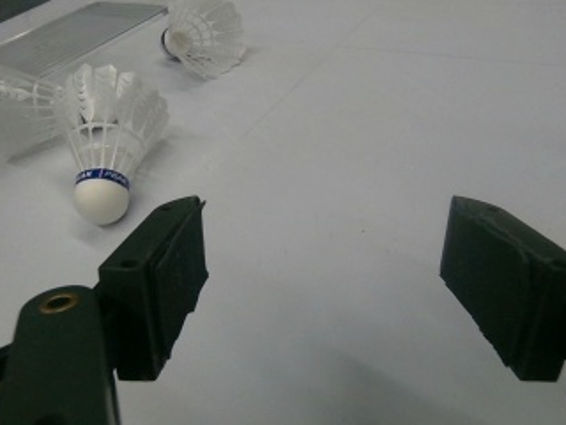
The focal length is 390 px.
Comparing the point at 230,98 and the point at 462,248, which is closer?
the point at 462,248

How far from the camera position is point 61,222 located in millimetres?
210

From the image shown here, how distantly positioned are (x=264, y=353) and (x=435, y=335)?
6.1 cm

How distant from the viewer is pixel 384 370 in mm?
128

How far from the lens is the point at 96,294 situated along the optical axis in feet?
0.229

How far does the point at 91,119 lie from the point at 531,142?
0.752 feet

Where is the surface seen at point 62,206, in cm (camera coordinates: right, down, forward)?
(-12.5, -0.3, 22.0)

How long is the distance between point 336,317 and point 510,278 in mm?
77

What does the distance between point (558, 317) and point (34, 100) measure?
28.8cm

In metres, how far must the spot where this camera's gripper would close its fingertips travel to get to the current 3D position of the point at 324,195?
0.082

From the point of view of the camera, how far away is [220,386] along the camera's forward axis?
0.133m

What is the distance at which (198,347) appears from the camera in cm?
14.5

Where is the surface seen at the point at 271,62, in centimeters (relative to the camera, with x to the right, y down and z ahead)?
(-0.9, -11.9, 30.6)

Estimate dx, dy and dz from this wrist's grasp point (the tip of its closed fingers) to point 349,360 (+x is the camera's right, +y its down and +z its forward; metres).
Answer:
(0.011, 0.043, 0.020)

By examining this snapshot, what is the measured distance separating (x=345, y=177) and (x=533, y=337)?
134 mm

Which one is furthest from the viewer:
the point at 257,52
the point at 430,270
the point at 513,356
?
the point at 257,52

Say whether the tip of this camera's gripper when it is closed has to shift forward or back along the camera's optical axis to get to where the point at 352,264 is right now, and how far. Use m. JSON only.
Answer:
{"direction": "forward", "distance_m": 0.048}

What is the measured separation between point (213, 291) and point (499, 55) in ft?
0.820

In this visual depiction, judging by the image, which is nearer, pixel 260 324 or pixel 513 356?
pixel 513 356

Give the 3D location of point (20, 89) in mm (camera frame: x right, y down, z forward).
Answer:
(-165, -78, 244)

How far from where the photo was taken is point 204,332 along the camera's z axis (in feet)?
0.489

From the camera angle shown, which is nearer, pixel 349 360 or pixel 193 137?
pixel 349 360

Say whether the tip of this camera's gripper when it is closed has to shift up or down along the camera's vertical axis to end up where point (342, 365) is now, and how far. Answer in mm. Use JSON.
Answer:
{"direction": "down", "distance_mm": 44}

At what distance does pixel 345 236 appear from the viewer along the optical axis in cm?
17.1

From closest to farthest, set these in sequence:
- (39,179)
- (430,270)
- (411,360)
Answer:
(411,360)
(430,270)
(39,179)

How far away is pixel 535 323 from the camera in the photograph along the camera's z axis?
7.1cm

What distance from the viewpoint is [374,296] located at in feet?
0.486
